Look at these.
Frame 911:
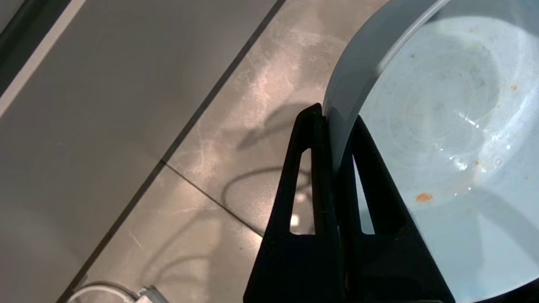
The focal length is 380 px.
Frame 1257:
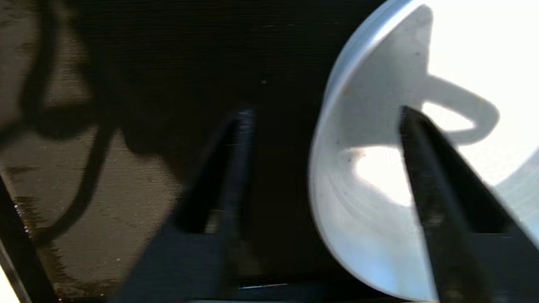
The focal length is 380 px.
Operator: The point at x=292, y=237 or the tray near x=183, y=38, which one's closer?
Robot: the tray near x=183, y=38
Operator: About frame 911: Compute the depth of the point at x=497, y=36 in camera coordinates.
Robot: 16.5 cm
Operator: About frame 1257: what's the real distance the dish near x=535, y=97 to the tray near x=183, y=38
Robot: 13.3 cm
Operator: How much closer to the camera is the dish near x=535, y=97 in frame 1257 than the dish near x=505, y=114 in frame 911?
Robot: 4.8 cm
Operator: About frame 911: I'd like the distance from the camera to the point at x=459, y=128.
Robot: 19.1 cm
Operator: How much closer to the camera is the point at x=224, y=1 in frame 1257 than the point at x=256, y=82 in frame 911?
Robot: 50.7 cm
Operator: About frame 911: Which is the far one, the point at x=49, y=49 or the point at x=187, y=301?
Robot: the point at x=187, y=301
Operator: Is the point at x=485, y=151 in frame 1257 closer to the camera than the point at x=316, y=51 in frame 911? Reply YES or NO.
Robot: YES
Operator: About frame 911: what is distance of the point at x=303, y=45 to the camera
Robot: 62.1 cm
